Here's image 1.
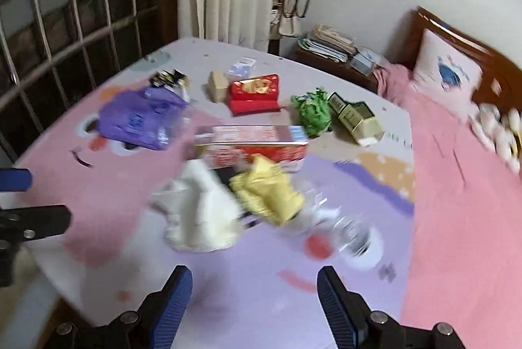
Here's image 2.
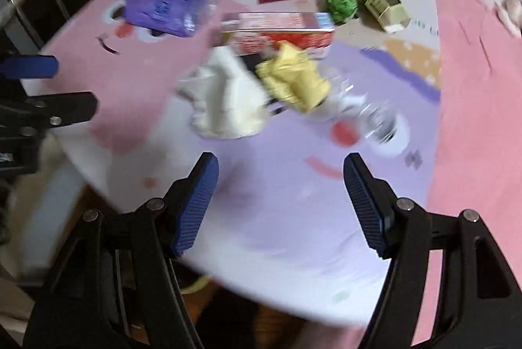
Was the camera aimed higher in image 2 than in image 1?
no
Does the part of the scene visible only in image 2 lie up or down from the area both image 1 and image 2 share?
down
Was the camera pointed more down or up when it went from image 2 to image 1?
up
